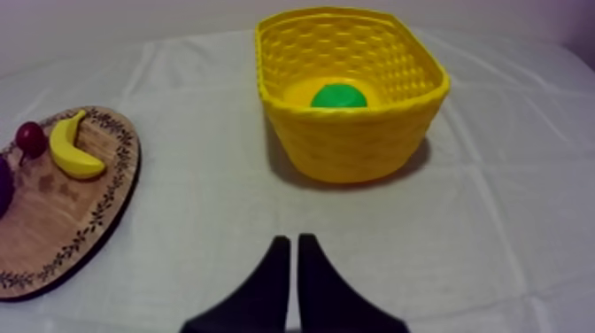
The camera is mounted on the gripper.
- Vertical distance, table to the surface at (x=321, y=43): 2.2 inches
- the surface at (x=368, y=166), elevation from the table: 1.2 inches
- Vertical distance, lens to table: 10.4 inches
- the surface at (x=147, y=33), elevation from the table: 0.7 inches
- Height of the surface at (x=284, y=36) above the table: 3.0 inches
